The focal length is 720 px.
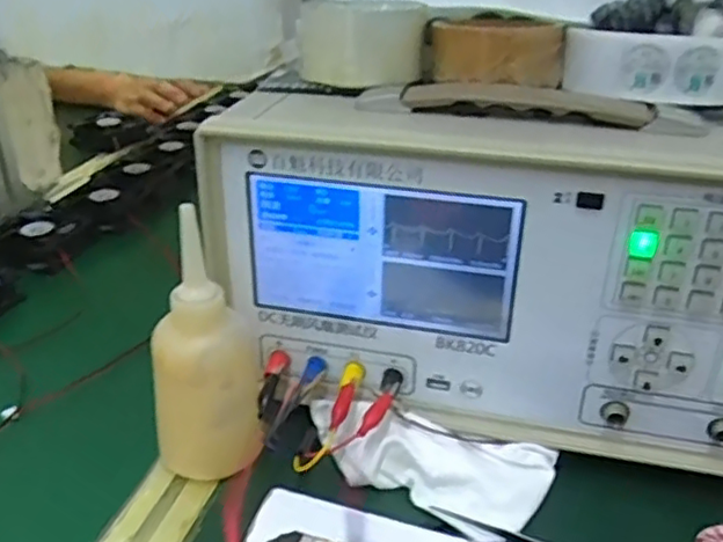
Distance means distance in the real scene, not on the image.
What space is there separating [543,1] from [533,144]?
0.280 metres

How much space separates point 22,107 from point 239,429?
1.713 ft

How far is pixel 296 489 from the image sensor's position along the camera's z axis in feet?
1.317

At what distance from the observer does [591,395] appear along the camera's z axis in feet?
1.397

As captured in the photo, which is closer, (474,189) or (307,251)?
(474,189)

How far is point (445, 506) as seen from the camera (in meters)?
0.408

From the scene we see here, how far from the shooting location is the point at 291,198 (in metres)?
0.417

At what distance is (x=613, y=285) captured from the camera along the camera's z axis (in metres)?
0.392

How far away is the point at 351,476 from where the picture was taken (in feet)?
1.399

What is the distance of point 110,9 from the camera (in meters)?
0.702

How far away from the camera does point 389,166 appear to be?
1.283 feet

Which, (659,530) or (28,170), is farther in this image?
(28,170)

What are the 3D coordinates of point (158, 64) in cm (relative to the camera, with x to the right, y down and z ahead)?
(-17.3, -17.6, 61.7)

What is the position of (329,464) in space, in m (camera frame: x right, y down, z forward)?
(-0.018, 0.112, 0.416)

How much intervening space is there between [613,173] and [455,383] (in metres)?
0.162

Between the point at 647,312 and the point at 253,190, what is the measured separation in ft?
0.754

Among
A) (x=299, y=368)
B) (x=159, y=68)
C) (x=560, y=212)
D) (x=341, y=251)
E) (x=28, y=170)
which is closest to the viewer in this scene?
(x=560, y=212)

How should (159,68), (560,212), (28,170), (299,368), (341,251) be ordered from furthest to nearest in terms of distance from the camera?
(28,170) > (159,68) > (299,368) > (341,251) > (560,212)

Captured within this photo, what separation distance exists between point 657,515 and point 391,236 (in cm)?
23.0

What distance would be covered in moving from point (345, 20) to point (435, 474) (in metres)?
0.275

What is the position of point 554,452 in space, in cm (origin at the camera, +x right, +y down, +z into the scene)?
(11.6, 10.9, 43.5)

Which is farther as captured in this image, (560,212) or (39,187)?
(39,187)

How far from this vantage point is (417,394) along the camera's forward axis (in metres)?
0.454
